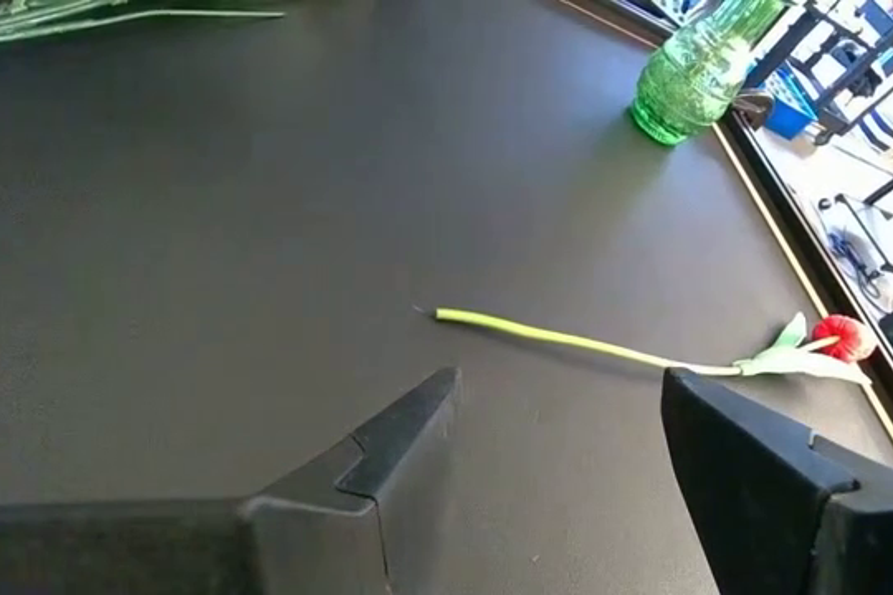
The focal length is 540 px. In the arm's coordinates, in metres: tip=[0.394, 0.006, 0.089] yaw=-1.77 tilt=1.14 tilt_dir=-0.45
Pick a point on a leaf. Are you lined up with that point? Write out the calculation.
Leaf: at (781, 361)
Spot straight below the gripper: (418, 528)
Offset right in the image ~ 0.205 m
Offset up in the image ~ 0.124 m
Image right, in the arm's axes = (cos(yaw), sin(yaw)) = (cos(-1.77), sin(-1.77)) = (-0.198, -0.980)
Image up, in the arm's axes = (-sin(yaw), cos(yaw)) = (0.980, -0.198)
Move = offset right * image right + offset up * image up = 0.205 * (-0.198, -0.980) + 0.124 * (0.980, -0.198) = (0.081, -0.225) m
Target = tip + move = (0.394, 0.006) + (0.081, -0.225) = (0.475, -0.219) m
Length of the move = sqrt(0.081**2 + (-0.225)**2) = 0.239 m
Lined up (within 0.02 m)? 0.239 >= 0.02, so no
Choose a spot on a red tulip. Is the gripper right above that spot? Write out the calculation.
Red tulip: at (857, 341)
Spot straight below the gripper: (418, 528)
Offset right in the image ~ 0.289 m
Offset up in the image ~ 0.163 m
Image right, in the arm's axes = (cos(yaw), sin(yaw)) = (cos(-1.77), sin(-1.77)) = (-0.198, -0.980)
Image up, in the arm's axes = (-sin(yaw), cos(yaw)) = (0.980, -0.198)
Move = offset right * image right + offset up * image up = 0.289 * (-0.198, -0.980) + 0.163 * (0.980, -0.198) = (0.103, -0.315) m
Target = tip + move = (0.394, 0.006) + (0.103, -0.315) = (0.497, -0.309) m
Length of the move = sqrt(0.103**2 + (-0.315)**2) = 0.331 m
Lined up (within 0.02 m)? 0.331 >= 0.02, so no
